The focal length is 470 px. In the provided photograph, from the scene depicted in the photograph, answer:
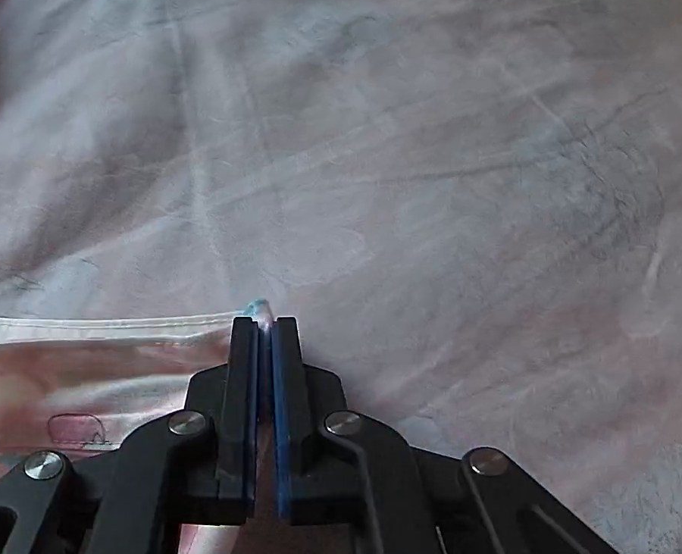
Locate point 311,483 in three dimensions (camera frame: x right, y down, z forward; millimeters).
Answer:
(-4, 35, 74)

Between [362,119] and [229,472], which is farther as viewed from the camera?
[362,119]

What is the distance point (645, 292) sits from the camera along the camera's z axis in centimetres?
14.7

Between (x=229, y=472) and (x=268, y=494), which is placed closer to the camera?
(x=229, y=472)

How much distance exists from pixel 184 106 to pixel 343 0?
0.115 m

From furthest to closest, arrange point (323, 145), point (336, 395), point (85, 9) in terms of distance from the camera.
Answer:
point (85, 9), point (323, 145), point (336, 395)

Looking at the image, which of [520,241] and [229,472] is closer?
[229,472]

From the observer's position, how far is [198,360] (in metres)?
0.133

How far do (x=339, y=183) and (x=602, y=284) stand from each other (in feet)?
0.346

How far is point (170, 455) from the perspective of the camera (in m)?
0.071

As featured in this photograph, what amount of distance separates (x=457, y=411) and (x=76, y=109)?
20.9cm

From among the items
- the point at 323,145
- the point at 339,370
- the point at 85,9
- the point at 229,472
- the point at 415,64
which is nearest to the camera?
the point at 229,472

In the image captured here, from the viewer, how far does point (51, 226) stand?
0.157 meters

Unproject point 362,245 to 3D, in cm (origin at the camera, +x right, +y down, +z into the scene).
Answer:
(0.7, -1.1, 15.7)

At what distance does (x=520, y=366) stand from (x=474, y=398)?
1.8 cm

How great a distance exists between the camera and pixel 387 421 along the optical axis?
12.9 cm

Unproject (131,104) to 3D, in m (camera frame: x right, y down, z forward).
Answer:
(-0.096, -0.079, 0.188)

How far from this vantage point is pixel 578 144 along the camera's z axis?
0.179 meters

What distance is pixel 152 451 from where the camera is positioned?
7.1 cm

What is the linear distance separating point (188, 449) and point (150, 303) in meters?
0.083

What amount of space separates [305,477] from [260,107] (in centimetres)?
15.9

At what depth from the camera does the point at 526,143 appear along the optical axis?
179 millimetres

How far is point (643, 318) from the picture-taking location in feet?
0.466
